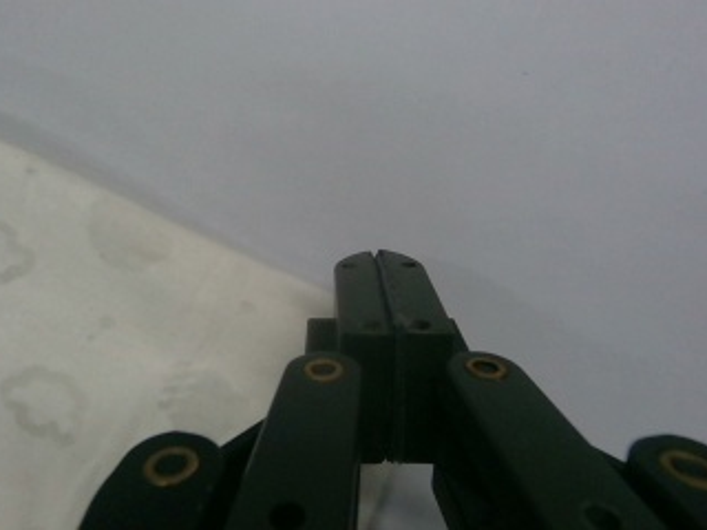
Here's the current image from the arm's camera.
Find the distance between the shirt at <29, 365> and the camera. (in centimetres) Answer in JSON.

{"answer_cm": 10.3}

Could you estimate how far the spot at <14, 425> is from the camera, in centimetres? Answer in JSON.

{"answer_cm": 9.7}

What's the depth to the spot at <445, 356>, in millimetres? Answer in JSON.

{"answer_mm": 77}

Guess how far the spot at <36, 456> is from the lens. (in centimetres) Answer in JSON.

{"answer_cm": 9.5}

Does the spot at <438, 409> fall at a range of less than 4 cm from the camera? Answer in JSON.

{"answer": false}

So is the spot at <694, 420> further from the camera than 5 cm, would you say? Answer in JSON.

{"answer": true}

